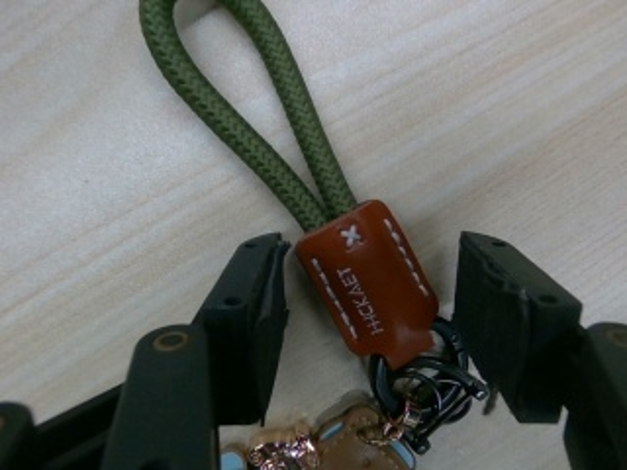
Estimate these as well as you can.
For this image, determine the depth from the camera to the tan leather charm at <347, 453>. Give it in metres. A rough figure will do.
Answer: 0.11 metres
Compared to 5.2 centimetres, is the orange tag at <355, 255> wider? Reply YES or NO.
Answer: NO
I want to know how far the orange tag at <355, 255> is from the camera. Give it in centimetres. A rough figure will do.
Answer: 10 centimetres
